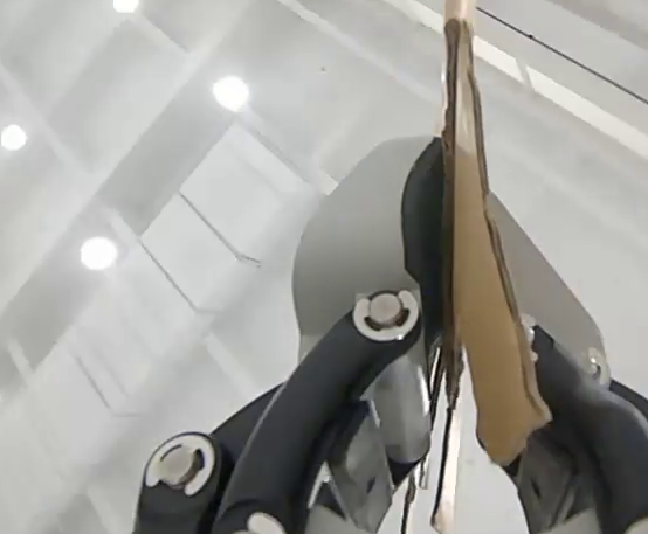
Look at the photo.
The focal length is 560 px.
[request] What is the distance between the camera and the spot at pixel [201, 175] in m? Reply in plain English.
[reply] Approximately 5.53 meters.
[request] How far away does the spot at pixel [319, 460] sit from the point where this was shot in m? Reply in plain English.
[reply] About 0.08 meters from the camera.
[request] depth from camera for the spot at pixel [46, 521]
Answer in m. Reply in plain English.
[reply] It's roughly 5.56 meters from the lens.
